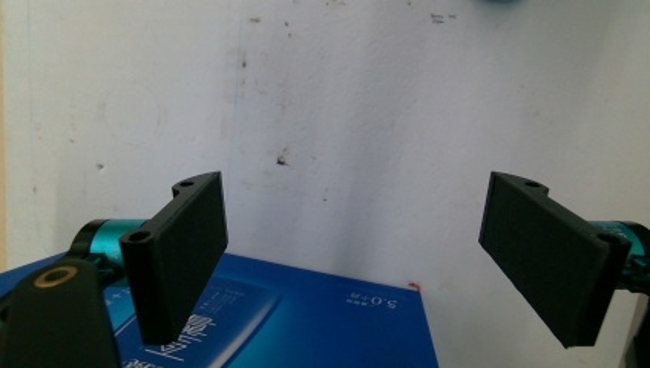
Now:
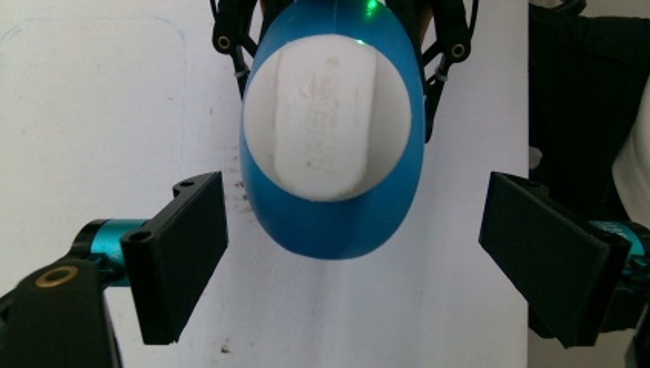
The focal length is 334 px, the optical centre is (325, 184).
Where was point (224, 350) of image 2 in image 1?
[280, 161]
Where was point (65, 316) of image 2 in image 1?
on the gripper
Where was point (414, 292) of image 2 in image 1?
[528, 111]
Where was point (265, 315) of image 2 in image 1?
[334, 124]
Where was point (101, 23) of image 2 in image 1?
out of view
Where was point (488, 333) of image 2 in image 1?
[617, 175]
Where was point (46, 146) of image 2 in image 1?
out of view
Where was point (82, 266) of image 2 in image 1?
on the gripper
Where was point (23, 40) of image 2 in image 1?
out of view
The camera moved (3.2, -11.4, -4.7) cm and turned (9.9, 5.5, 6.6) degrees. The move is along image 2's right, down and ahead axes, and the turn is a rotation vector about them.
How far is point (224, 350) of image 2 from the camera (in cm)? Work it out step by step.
Match in image 1: (280, 161)
Lens distortion: small
With the camera's turn undone = (280, 161) rotated by (-9.9, -5.5, -6.6) degrees = (247, 226)
Disparity in y = 226 - 350 = -124 px
Pixels from centre = 226 - 184 = 42 px
Depth = (focal length × move down - pixels from centre × move ahead) / disparity = (334 × (-11.4) - 42 × (-4.7)) / (-124) = (-3807.6 - (-197.4)) / (-124) = -3610.2 / (-124) = 29.1 cm
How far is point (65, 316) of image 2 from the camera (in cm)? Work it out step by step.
Match in image 1: it moves with the camera, so can't triangulate
Depth by eye ≈ 5.3 cm
